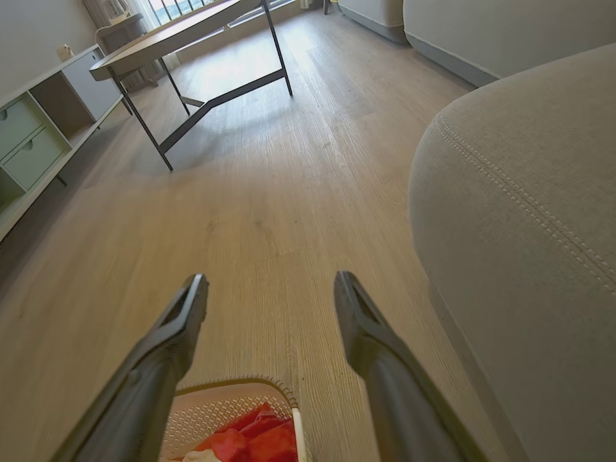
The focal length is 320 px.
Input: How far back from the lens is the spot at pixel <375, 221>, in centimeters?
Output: 78.8
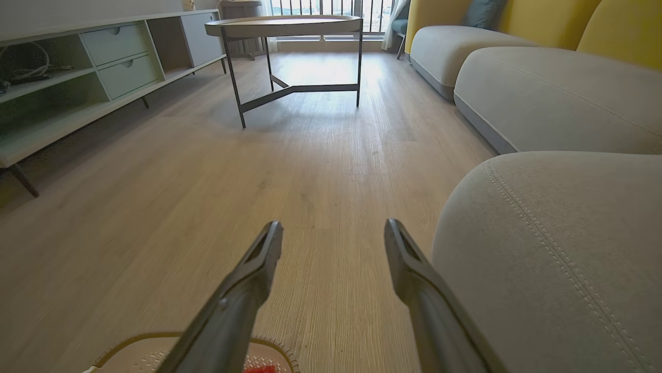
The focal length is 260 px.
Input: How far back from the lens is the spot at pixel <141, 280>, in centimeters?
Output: 62.0
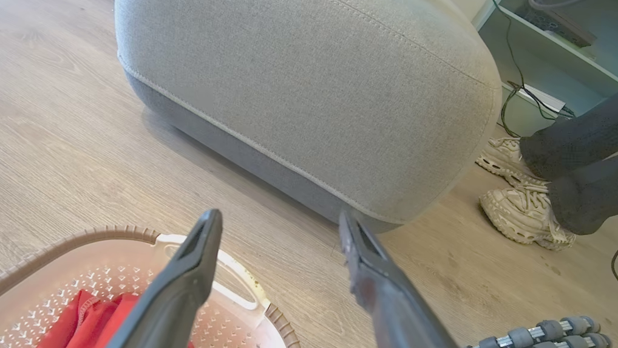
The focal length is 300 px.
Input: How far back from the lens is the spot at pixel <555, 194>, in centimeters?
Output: 75.6
